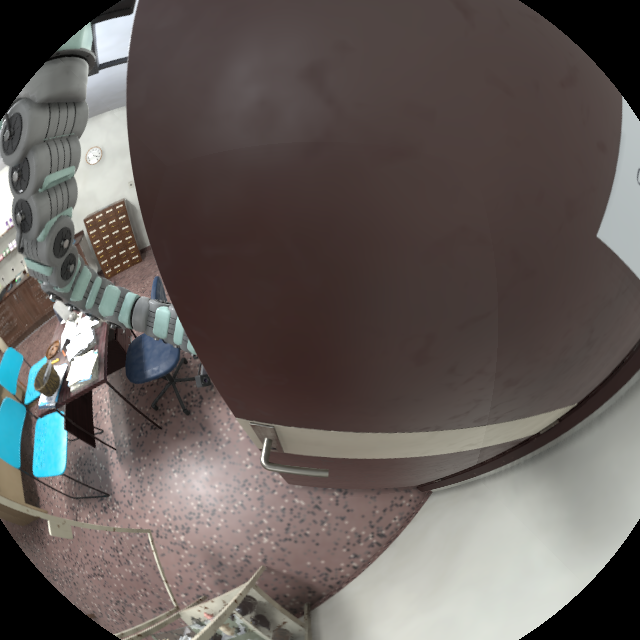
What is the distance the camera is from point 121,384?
1.401 m

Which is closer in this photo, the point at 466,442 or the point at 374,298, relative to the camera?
the point at 374,298

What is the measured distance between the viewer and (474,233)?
9.5 centimetres

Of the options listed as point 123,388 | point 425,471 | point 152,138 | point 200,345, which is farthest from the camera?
point 123,388

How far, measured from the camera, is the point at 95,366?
0.691m

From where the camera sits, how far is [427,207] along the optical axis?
90mm

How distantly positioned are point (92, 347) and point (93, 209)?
3339 millimetres

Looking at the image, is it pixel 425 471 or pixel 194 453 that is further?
pixel 194 453

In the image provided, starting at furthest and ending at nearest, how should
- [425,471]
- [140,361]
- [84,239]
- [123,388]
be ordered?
1. [84,239]
2. [123,388]
3. [140,361]
4. [425,471]

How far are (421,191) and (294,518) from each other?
147.7 centimetres

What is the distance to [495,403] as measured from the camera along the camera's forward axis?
0.751 ft

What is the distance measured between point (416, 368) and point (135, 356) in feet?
5.186

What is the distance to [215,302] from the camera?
0.143m

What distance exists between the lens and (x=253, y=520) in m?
0.902

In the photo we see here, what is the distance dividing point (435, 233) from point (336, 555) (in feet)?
4.959

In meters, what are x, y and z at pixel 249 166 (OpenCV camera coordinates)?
(-0.032, -0.070, 0.084)

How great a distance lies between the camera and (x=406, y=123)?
6.5cm

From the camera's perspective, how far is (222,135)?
0.237ft

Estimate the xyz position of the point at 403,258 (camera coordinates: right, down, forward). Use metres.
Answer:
(0.044, -0.032, 0.111)

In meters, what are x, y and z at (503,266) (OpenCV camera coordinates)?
(0.112, -0.033, 0.104)

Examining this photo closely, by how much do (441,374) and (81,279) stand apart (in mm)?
653

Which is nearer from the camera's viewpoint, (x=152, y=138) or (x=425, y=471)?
(x=152, y=138)

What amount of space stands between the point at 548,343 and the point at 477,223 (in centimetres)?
17.4
